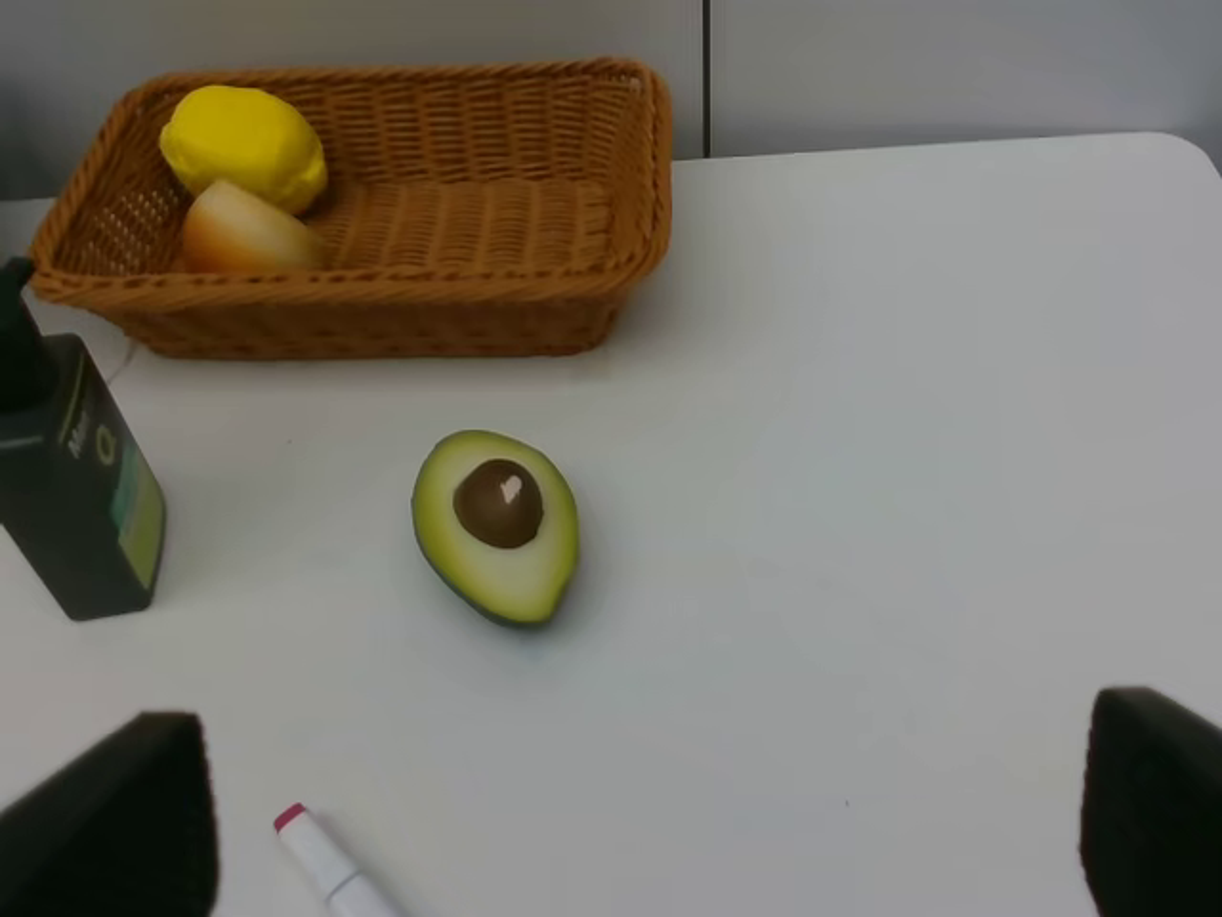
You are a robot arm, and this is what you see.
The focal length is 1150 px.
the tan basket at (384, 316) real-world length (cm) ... 30
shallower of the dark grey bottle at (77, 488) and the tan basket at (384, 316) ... dark grey bottle
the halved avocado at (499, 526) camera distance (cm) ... 44
